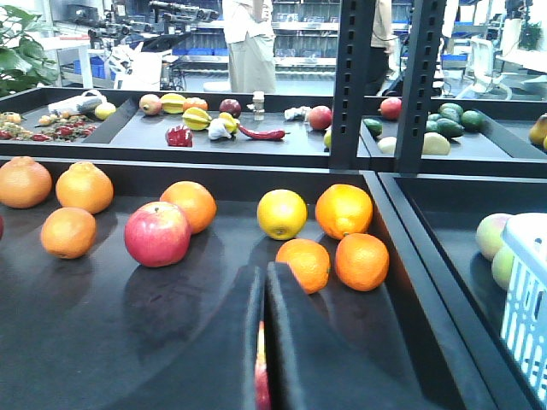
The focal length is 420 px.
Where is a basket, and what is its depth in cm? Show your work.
Location: (531, 335)
Edges: (523, 213), (523, 373)
Size in pixels = 373 - 213 = 160 px
Actual size: about 16.0 cm
Depth = focal length * actual size / size in pixels = 420 * 16.0 / 160 = 42.0 cm
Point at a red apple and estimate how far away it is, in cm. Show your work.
Location: (158, 231)
Edges: (124, 234), (191, 234)
Size in pixels = 191 - 124 = 67 px
Actual size: about 9.3 cm
Depth = focal length * actual size / size in pixels = 420 * 9.3 / 67 = 58.3 cm
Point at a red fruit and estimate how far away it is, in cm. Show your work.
Location: (391, 106)
Edges: (390, 97), (390, 120)
Size in pixels = 120 - 97 = 23 px
Actual size: about 7.7 cm
Depth = focal length * actual size / size in pixels = 420 * 7.7 / 23 = 140.6 cm
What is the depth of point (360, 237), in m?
0.578
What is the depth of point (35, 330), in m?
0.499
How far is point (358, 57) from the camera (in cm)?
77.0
